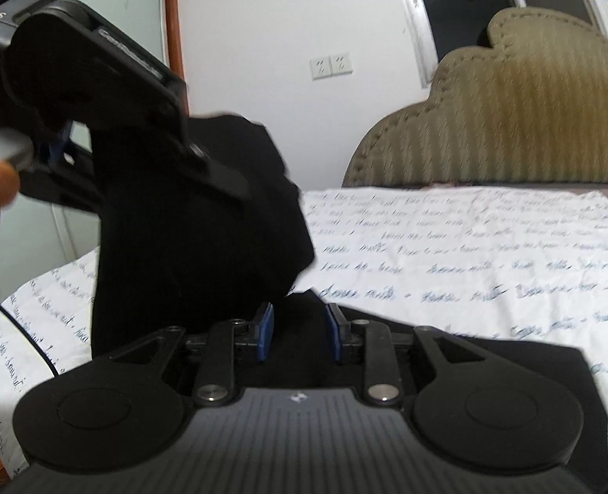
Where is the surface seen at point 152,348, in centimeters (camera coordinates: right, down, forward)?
(-4.7, 3.2, 7.7)

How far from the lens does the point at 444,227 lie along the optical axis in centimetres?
48.3

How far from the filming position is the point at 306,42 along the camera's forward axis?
1046 mm

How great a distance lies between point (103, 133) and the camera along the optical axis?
0.11 m

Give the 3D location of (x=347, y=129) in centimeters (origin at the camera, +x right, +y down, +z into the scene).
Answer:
(18.3, -49.1, 113.4)

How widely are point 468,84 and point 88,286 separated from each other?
4.407 ft

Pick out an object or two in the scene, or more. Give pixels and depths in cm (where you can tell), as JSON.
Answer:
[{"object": "padded olive headboard", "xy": [503, 127], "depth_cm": 88.4}, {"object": "bed sheet", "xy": [463, 264], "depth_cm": 35.3}, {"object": "pants", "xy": [190, 244]}]

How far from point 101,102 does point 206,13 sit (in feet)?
5.27

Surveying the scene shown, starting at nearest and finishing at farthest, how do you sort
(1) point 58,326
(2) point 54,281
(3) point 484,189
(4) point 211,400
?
(4) point 211,400
(1) point 58,326
(2) point 54,281
(3) point 484,189

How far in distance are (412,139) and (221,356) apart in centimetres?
114.9

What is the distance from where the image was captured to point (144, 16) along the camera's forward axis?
98.1 cm

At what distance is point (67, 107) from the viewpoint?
8.8 cm

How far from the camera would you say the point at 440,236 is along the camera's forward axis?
45.1cm

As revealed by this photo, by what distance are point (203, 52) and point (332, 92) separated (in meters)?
0.74

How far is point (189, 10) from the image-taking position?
1.12 meters

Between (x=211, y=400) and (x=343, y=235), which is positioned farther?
(x=343, y=235)

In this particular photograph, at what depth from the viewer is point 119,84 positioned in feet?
0.28

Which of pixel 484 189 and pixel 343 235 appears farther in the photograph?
pixel 484 189
